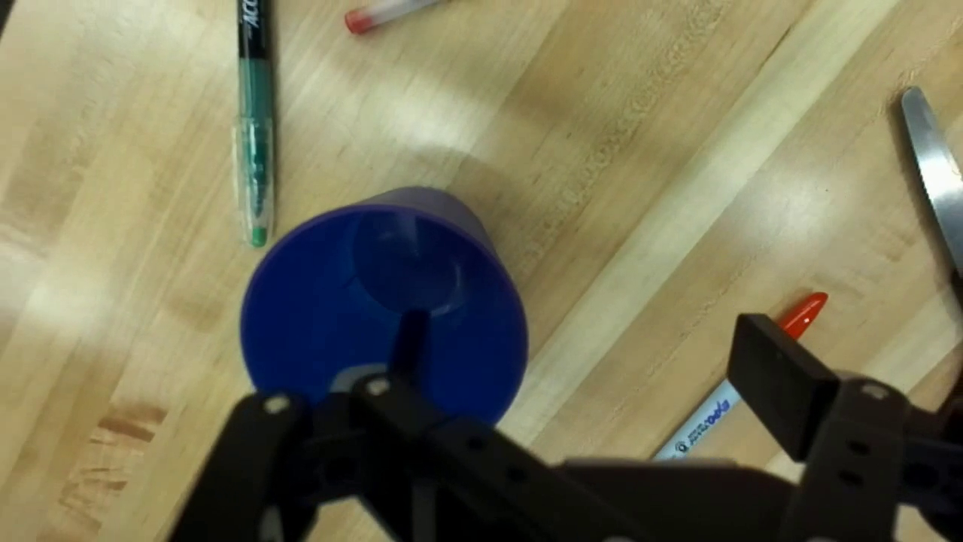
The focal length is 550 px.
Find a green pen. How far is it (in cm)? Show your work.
Location: (256, 143)
Edge pixels: (238, 123), (275, 123)
Size in the image = 275 - 238 = 37 px
Real size ≈ 1.4 cm
Depth = focal length * real size / size in the image = 550 * 1.4 / 37 = 20.8 cm
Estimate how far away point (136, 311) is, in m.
0.264
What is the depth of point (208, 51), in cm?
23.0
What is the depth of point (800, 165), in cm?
23.6
